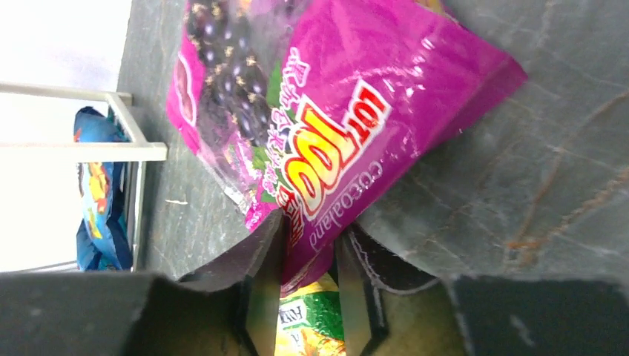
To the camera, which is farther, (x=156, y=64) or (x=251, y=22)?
(x=156, y=64)

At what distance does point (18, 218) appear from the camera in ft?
2.426

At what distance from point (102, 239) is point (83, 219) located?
118 mm

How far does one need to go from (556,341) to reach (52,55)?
0.678 meters

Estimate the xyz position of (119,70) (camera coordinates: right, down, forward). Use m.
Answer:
(-0.330, -0.185, 0.544)

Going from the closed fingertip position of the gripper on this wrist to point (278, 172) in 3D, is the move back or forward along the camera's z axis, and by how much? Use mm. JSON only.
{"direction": "back", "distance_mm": 21}

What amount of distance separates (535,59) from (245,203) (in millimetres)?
135

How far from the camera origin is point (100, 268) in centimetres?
44.7

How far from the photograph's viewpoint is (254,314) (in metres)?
0.068

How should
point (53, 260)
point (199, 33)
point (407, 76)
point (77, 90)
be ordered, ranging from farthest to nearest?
point (53, 260) > point (77, 90) > point (199, 33) > point (407, 76)

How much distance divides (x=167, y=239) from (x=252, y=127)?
0.319 m

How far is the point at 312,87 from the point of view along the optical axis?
0.347 feet

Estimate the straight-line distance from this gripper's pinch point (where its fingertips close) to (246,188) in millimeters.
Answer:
34

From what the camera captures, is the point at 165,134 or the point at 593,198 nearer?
the point at 593,198

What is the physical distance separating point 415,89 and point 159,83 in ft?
1.275

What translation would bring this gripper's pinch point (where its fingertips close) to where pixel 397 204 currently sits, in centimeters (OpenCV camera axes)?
(4.2, -0.5, 0.4)

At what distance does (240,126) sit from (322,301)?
9.8 cm

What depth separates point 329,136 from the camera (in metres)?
0.106

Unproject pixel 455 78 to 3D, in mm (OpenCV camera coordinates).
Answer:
(39, -28, 87)

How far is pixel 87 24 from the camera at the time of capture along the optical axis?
0.491 meters

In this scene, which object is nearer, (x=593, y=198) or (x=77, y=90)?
(x=593, y=198)

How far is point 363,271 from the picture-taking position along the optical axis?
0.078 metres

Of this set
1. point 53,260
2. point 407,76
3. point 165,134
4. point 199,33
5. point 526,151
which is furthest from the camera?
point 53,260

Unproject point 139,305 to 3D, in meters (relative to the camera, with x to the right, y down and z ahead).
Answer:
(-0.017, 0.013, 0.032)

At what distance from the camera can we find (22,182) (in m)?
0.669

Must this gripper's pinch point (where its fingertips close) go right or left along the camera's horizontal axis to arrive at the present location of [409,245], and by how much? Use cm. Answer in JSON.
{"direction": "right", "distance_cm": 4.7}

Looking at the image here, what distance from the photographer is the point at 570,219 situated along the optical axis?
0.106m
